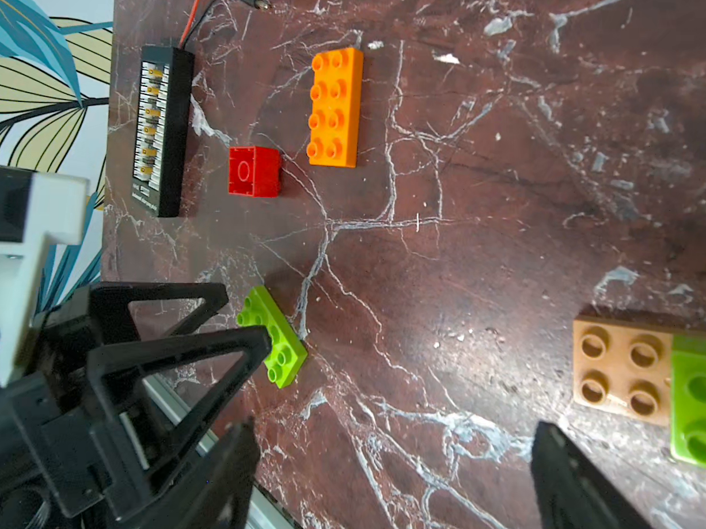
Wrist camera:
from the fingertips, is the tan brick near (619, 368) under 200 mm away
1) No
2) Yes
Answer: 2) Yes
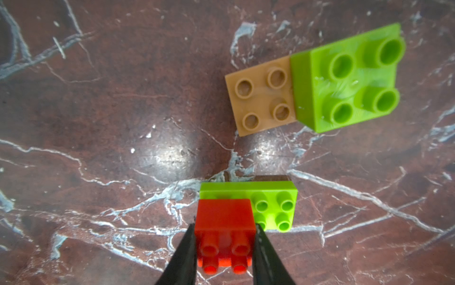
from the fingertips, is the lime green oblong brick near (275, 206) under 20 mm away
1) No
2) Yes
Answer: 1) No
